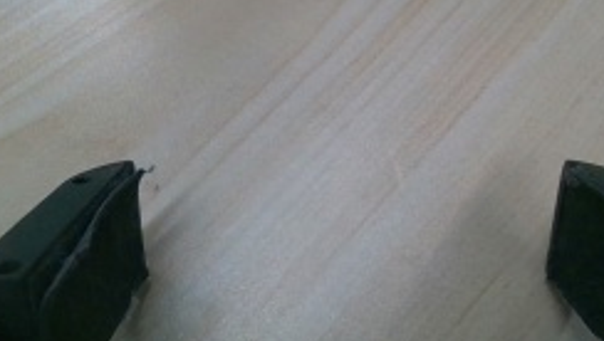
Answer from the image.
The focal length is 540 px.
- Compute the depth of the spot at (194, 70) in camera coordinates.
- 126 mm
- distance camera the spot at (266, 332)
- 99 mm
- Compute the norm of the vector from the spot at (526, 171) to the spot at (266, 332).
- 64 mm
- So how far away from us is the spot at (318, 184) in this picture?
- 113 mm
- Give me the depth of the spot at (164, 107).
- 122 mm
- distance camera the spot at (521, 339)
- 100 mm
